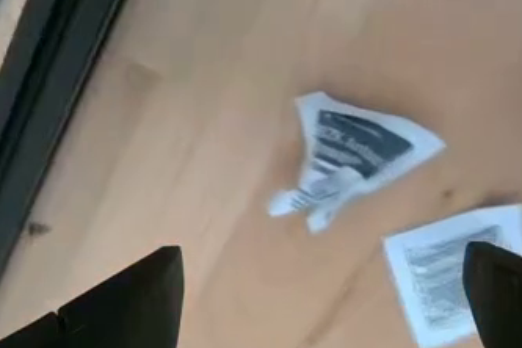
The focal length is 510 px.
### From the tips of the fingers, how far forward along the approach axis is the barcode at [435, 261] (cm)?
About 6.7 centimeters.

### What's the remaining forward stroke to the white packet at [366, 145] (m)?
0.058 meters more.

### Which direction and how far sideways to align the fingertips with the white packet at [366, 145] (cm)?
Best guess: 1.9 centimeters to the right.

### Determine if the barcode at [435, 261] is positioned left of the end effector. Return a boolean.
false

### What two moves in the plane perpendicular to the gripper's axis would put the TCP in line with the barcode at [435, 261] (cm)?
It's 4.9 centimeters to the right and 3.8 centimeters down.

